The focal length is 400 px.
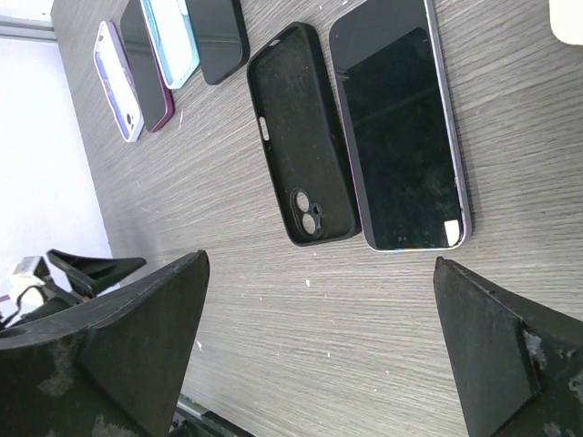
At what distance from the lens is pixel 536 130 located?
0.560ft

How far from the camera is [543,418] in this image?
0.071 m

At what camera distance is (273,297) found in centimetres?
37.2

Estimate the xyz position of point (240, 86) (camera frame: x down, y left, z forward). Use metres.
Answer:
(-0.114, 0.044, 0.346)

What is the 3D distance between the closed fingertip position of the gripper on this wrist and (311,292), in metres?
0.183

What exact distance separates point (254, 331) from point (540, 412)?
0.362m

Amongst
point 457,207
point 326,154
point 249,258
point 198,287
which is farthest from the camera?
point 249,258

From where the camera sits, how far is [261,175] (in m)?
0.347

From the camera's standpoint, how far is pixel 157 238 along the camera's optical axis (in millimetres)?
579

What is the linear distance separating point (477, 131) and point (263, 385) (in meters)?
0.345

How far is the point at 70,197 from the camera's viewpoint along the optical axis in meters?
0.821

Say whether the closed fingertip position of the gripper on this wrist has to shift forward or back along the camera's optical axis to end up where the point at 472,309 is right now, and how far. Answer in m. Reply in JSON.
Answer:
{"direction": "back", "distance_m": 0.043}

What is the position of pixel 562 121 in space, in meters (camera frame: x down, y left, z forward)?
(-0.043, -0.119, 0.162)

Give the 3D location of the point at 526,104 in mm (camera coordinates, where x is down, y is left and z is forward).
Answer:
(-53, -108, 172)

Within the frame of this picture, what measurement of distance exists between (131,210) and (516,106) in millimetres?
589

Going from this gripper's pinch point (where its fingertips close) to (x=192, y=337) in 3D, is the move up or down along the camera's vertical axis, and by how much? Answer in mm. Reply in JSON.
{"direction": "down", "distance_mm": 24}

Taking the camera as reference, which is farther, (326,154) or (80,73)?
(80,73)

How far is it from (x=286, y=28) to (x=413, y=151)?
129 mm

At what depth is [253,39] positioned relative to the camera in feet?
1.041

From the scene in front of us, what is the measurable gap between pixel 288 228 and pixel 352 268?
62 mm

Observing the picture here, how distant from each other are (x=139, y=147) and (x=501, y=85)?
489mm

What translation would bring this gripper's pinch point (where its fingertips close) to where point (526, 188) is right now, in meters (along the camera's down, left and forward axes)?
(-0.032, -0.103, 0.030)

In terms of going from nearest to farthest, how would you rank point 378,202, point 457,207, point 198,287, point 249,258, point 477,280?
1. point 477,280
2. point 198,287
3. point 457,207
4. point 378,202
5. point 249,258

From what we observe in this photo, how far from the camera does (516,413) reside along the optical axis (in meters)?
0.081

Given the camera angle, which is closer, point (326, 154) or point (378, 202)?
point (378, 202)

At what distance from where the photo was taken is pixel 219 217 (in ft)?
1.385

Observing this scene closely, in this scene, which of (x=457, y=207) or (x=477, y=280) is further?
(x=457, y=207)
